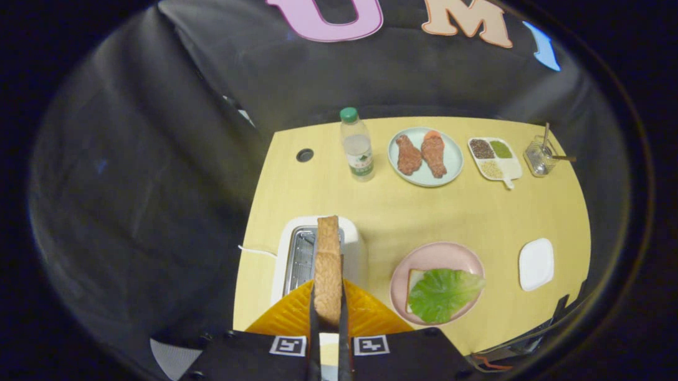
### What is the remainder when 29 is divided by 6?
It is 5

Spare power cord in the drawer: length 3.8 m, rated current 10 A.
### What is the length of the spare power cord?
The spare power cord is 3.8 m long.

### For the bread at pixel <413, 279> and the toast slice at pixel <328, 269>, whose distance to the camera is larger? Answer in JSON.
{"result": "bread"}

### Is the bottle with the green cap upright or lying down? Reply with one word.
Upright

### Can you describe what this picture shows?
A gripper holds a slice of bread above a white toaster on a light wooden table, with plates of food, a bottle and other small items around it.

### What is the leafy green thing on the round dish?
A lettuce leaf

